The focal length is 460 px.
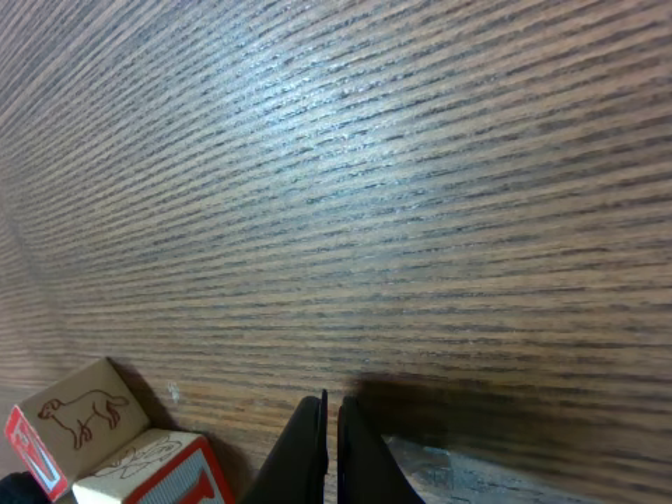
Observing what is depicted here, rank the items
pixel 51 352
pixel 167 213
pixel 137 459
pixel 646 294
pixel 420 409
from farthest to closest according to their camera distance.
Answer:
pixel 51 352, pixel 137 459, pixel 167 213, pixel 420 409, pixel 646 294

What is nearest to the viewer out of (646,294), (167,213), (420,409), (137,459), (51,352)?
(646,294)

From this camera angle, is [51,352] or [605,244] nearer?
[605,244]

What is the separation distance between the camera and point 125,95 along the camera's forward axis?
0.351ft

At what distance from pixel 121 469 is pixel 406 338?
0.10m

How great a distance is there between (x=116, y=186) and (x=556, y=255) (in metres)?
0.11

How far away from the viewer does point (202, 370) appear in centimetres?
12.7

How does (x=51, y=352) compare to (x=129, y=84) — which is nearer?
(x=129, y=84)

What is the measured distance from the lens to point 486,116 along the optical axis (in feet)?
0.22

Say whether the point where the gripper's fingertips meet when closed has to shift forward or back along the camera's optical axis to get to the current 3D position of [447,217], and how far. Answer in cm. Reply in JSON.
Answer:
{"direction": "back", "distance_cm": 2.1}

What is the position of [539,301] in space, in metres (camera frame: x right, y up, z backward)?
(0.031, -0.008, -0.070)

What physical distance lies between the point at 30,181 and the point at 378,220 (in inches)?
5.03

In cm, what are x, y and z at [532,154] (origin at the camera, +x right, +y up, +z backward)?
(2.8, 1.4, -6.4)

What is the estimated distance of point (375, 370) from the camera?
3.64 inches

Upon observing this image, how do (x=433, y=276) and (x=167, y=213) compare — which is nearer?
(x=433, y=276)

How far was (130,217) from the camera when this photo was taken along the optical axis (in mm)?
122

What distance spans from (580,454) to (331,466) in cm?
5.7

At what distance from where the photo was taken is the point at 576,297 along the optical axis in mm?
67

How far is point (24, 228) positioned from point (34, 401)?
0.06 metres

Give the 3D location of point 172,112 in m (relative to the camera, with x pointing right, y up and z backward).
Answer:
(-0.036, 0.031, -0.100)

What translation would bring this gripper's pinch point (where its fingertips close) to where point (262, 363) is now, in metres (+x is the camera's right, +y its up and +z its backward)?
(-0.017, 0.007, -0.017)

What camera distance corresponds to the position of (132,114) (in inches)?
4.25

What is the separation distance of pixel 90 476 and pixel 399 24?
14.4 centimetres

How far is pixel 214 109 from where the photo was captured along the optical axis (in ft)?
0.31

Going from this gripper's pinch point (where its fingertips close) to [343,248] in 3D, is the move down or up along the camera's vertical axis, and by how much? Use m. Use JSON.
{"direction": "up", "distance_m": 0.035}

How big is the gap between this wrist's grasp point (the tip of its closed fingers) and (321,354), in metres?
0.01

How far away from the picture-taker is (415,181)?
7.5 centimetres
